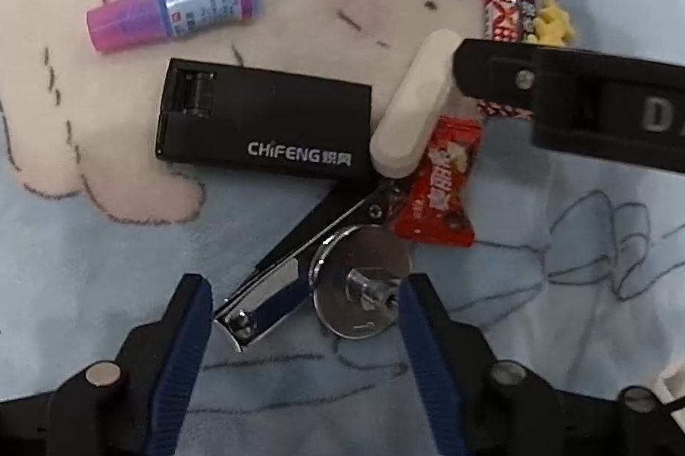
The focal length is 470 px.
Suppose two copies of the black box seen at column 220, row 116 slid sideways at the same speed in opposite directions. Which way, right or left, is the one that exits the photo first going? left
To slide the purple tube away from the centre of the photo, which side of it should you push on, right or left? right
